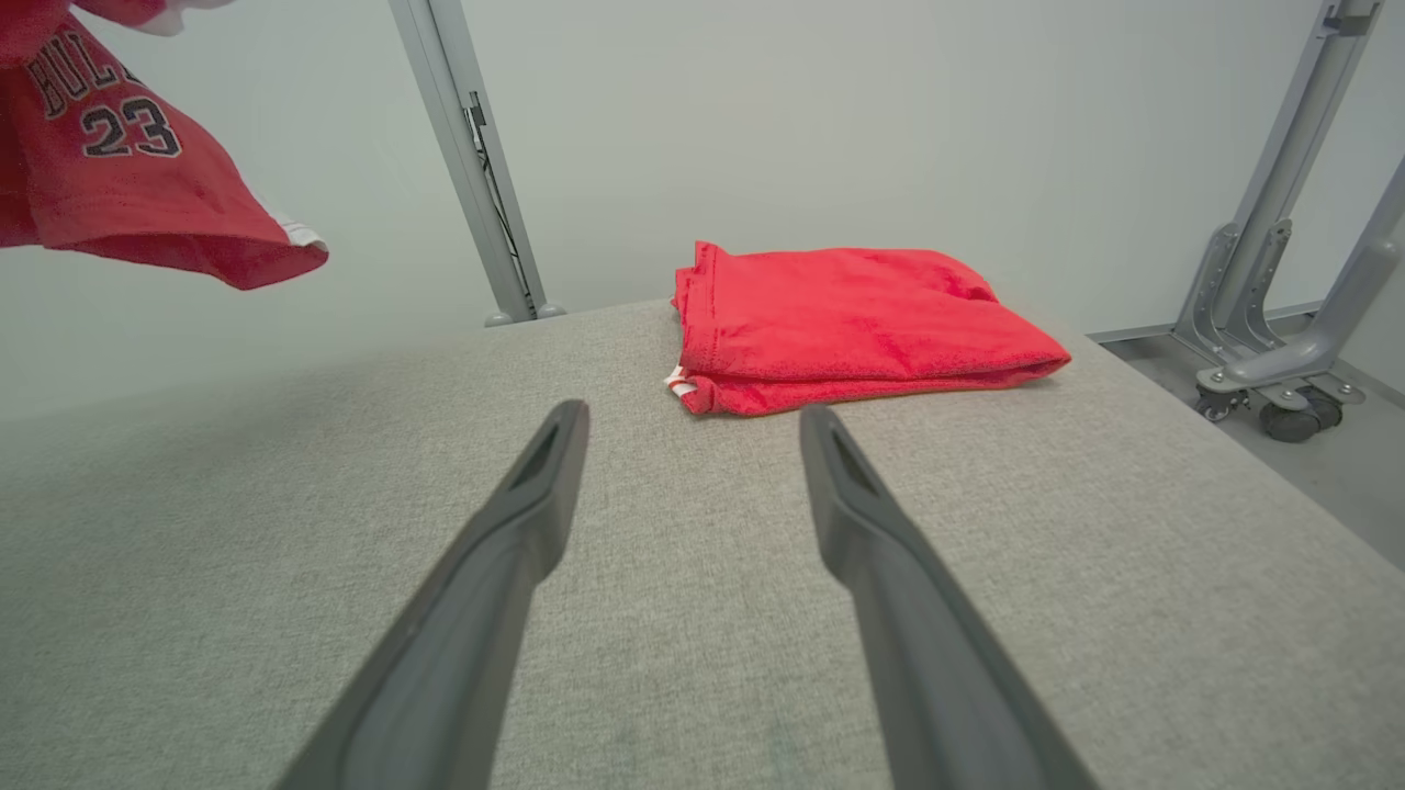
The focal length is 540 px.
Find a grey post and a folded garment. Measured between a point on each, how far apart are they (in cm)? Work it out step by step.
Grey post: pixel (472, 165), depth ≈ 59.9 cm
Folded garment: pixel (856, 330), depth ≈ 29.6 cm
Gap in the image plane ≈ 40.7 cm
Depth gap = 59.9 − 29.6 = 30.3 cm
Total distance = √(gap in the image plane² + depth gap²) = √(40.7² + 30.3²) = 50.7 cm
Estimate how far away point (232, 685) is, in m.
0.19
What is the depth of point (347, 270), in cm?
64.0
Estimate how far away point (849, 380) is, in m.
0.28
